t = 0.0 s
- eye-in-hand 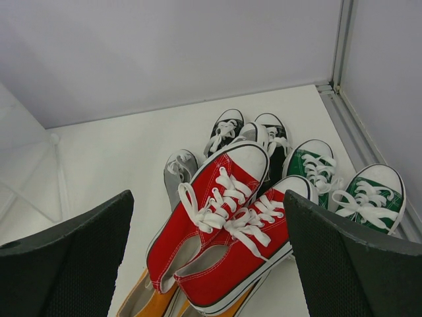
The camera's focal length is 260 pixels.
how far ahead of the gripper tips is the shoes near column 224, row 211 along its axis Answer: 96 millimetres
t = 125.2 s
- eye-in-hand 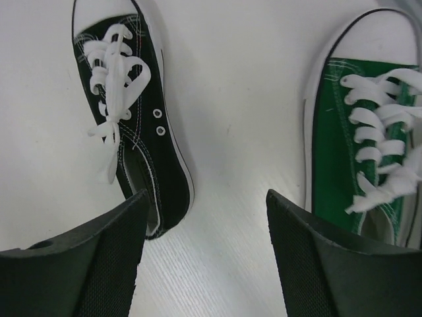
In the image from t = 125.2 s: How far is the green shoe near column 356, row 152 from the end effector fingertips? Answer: 132 millimetres
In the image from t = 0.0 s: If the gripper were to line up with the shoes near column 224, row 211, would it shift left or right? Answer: right
